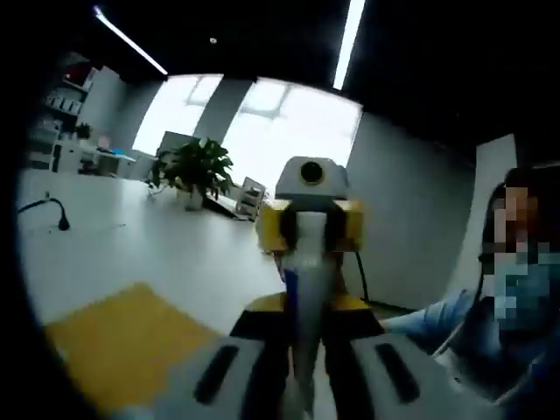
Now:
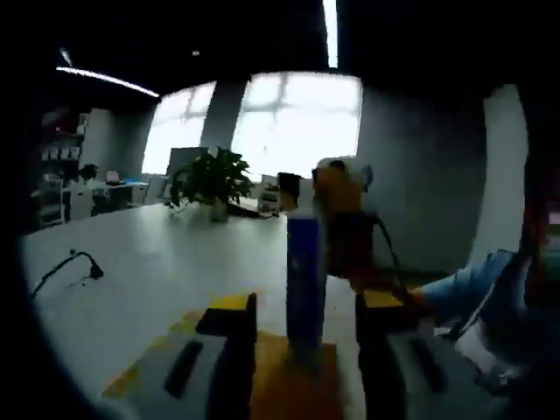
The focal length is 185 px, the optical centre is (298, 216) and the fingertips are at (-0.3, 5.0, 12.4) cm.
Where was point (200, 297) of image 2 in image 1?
[154, 275]
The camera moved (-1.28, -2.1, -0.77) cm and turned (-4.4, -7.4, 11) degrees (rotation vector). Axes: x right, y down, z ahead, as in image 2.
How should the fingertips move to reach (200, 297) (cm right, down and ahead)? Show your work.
Match in image 1: (154, 275)
Lens distortion: too large to triangulate
Depth by eye ~ 28.6 cm
Right of the camera ~ -18.4 cm
Down from the camera ~ 15.3 cm
From the fingertips = (right, down, depth) - fingertips = (-18.4, 15.3, 28.6) - (-0.3, 5.0, 12.4) = (-18.1, 10.3, 16.2) cm
If I closed now, would that point be between the fingertips? no
